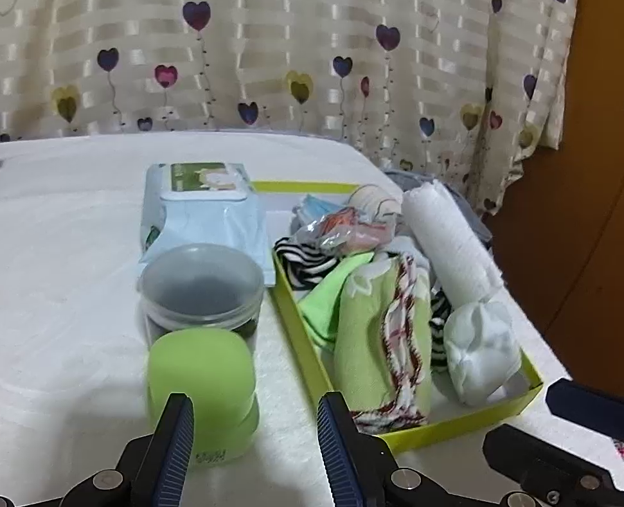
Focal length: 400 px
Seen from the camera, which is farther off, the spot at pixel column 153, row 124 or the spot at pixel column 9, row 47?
The spot at pixel column 153, row 124
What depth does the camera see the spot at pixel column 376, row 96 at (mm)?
896mm
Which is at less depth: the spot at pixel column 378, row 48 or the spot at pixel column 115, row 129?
The spot at pixel column 115, row 129
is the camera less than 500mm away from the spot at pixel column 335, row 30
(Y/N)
N
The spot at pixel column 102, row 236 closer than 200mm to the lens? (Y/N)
N
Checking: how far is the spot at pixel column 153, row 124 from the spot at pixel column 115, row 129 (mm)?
77mm
